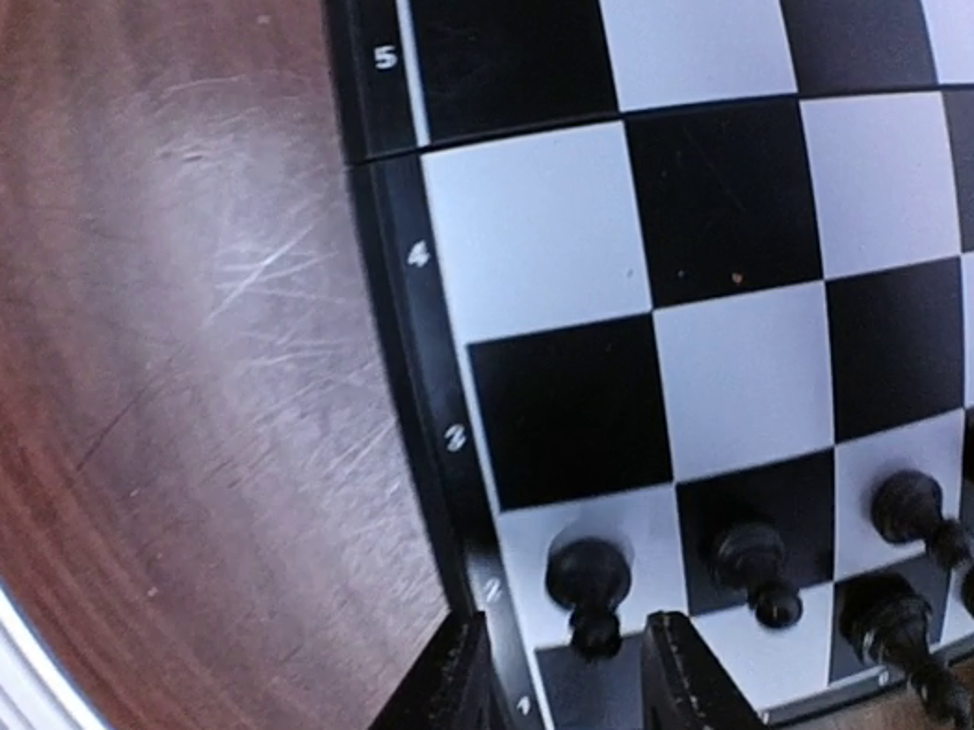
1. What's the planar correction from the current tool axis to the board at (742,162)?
It's 2.9 cm to the right and 6.9 cm up.
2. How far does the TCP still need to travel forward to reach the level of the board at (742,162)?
Roughly 3.9 cm ahead of the tips.
